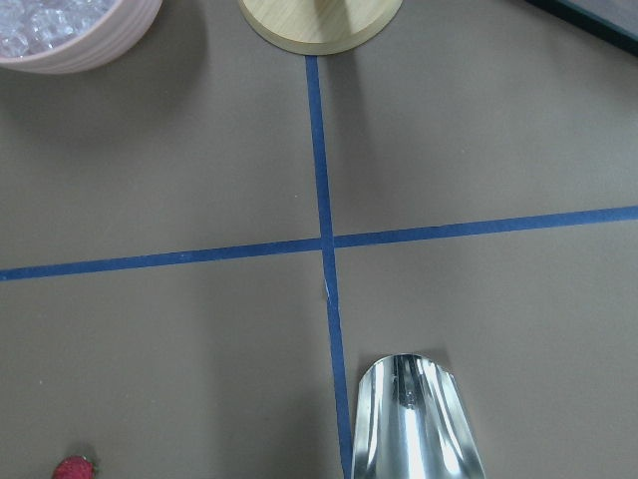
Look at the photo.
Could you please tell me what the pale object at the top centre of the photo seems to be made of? It seems to be made of light-coloured wood.
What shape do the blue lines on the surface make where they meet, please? A cross.
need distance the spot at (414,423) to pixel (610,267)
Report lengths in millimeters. approx. 194 mm
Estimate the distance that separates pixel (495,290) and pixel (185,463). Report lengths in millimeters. approx. 290 mm
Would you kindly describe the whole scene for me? A greyish surface is marked with crossing blue lines. A pale pink bowl of clear, ice-like pieces is at the top left, with a light wooden piece at the top centre and part of something dark in the top right corner. A shiny, silvery metal object is at the bottom, and a small red, bumpy item that looks like a berry is at the bottom left.
